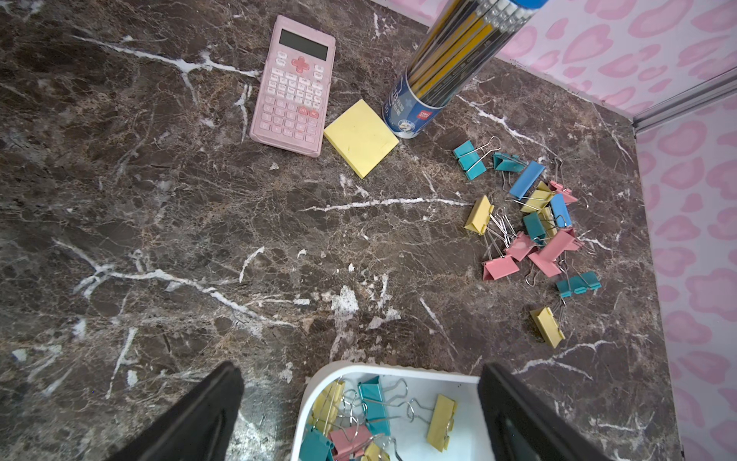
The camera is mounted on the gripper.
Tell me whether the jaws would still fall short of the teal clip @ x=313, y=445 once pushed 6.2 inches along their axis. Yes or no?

No

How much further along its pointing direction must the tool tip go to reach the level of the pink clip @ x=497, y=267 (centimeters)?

It's 24.4 centimeters.

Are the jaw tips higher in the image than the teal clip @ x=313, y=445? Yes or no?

Yes.

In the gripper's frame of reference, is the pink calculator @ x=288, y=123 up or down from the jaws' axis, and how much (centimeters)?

Move the gripper 5.5 centimeters up.

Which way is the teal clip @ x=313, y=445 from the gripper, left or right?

It's left for the teal clip @ x=313, y=445.

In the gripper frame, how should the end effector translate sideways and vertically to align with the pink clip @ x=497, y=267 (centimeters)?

Move 19.7 centimeters to the right and 12.4 centimeters down.

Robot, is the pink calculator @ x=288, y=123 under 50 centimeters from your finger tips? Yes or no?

Yes

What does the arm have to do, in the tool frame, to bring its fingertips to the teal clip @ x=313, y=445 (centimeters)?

The TCP reaches the teal clip @ x=313, y=445 after a tool-frame translation of 4.3 centimeters to the left, 18.8 centimeters down and 6.7 centimeters forward.

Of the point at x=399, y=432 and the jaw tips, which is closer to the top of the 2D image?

The jaw tips are closer to the top edge than the point at x=399, y=432.

